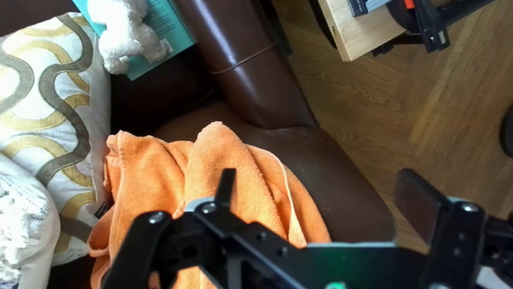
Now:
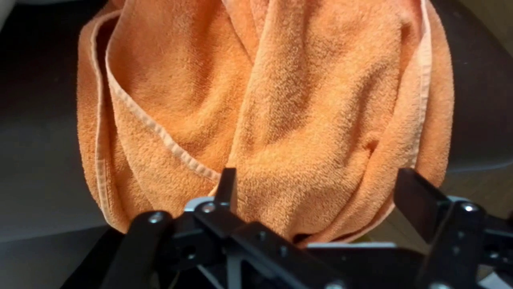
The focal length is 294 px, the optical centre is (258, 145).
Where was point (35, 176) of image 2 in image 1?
out of view
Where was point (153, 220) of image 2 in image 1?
on the gripper
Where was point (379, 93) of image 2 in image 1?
hidden
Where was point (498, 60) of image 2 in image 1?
[349, 188]
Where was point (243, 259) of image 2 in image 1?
on the gripper
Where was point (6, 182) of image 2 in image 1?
out of view
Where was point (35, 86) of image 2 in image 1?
out of view
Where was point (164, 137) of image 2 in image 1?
out of view
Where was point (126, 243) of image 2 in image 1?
on the gripper
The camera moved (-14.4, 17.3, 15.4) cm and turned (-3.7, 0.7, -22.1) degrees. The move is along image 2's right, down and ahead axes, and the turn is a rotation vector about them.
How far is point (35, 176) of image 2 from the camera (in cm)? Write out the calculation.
Match in image 1: out of view, so can't triangulate
Estimated depth ≈ 29.9 cm
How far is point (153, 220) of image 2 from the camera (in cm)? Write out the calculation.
Match in image 1: it moves with the camera, so can't triangulate
Estimated depth ≈ 10.4 cm
